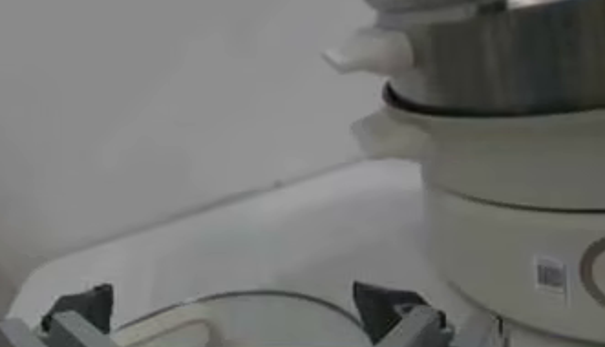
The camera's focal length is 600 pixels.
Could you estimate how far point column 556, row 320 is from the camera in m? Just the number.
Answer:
0.369
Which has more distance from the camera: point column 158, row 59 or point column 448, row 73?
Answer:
point column 158, row 59
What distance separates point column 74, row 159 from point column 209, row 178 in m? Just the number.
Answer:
0.173
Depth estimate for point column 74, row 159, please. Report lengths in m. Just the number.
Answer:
0.724
